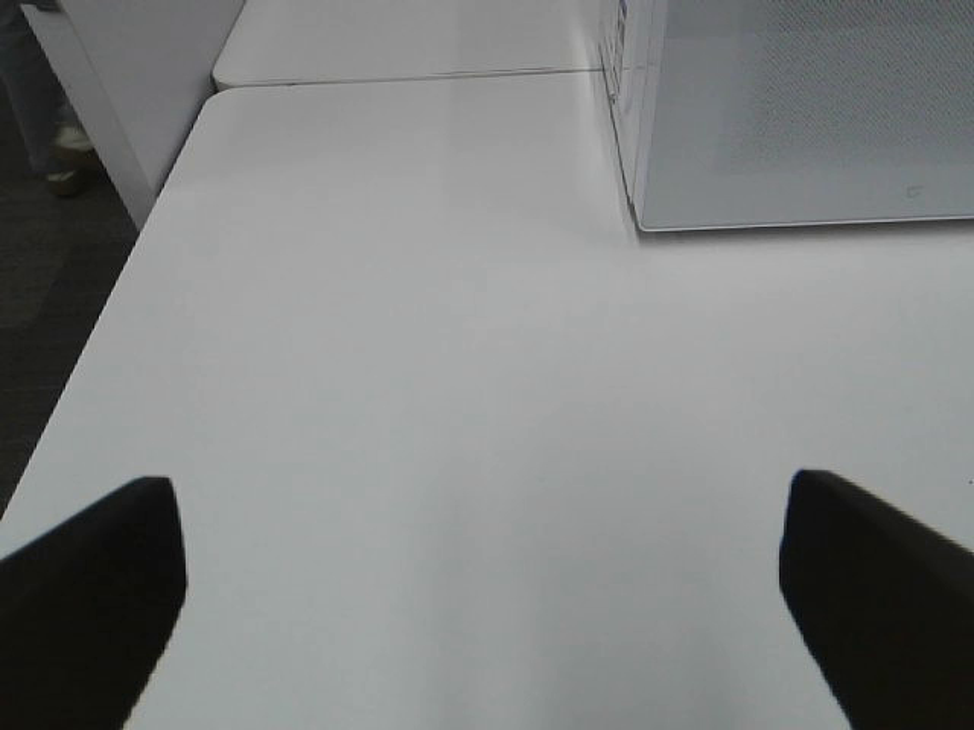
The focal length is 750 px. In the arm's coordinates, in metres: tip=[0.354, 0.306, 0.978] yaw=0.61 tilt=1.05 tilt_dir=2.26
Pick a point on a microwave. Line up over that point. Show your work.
Microwave: at (766, 113)
Spot straight below the gripper: below the picture
Offset right in the picture ≈ 0.146 m
Offset up in the picture ≈ 0.317 m
Picture right, in the arm's axes = (cos(yaw), sin(yaw)) = (cos(0.61), sin(0.61)) = (0.820, 0.573)
Picture up, in the arm's axes = (-sin(yaw), cos(yaw)) = (-0.573, 0.820)
Move = offset right × picture right + offset up × picture up = 0.146 × (0.820, 0.573) + 0.317 × (-0.573, 0.820) = (-0.062, 0.344) m
New position = tip + move = (0.354, 0.306) + (-0.062, 0.344) = (0.292, 0.650) m
Length of the move = √((-0.062)² + 0.344²) = 0.350 m
Lined up before the move (within 0.02 m)? 0.350 ≥ 0.02, so no
